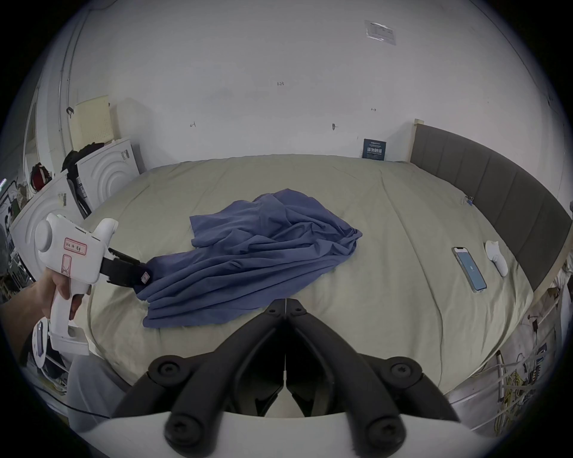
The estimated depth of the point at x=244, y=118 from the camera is 0.930 meters.
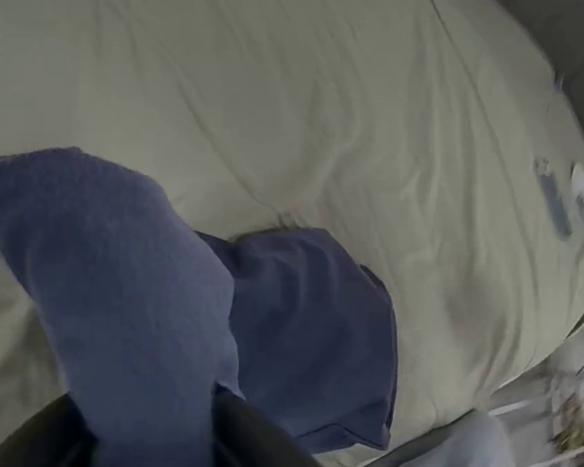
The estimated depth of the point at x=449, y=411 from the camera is 0.342 meters.
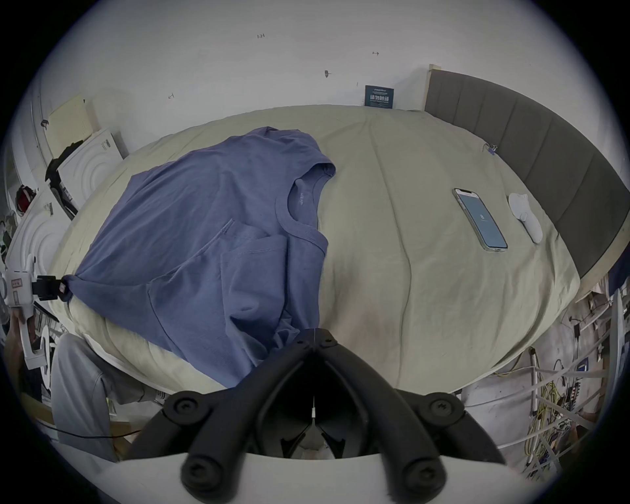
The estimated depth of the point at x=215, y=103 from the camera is 0.771 meters.
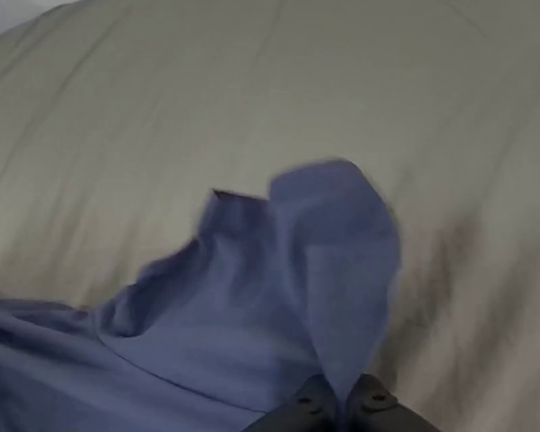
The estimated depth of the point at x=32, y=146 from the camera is 0.442 meters.
